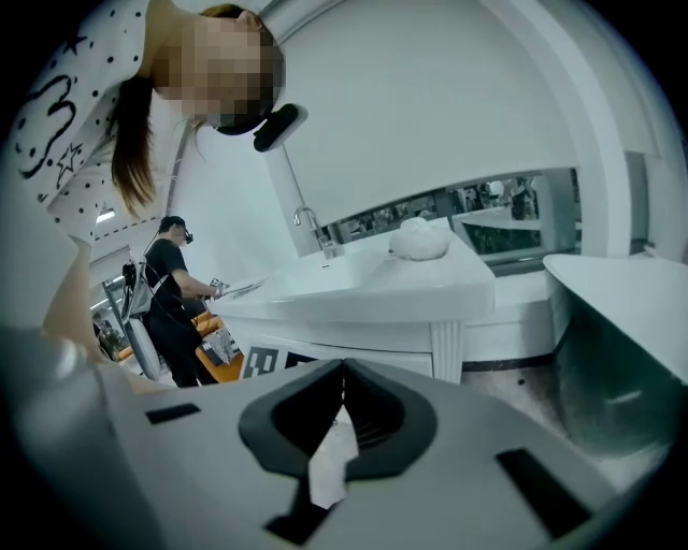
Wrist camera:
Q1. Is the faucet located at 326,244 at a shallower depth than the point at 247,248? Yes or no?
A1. yes

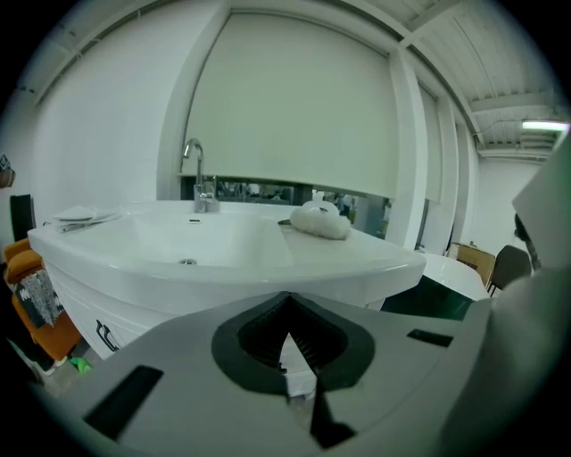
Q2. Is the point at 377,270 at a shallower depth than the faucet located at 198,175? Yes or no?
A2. yes

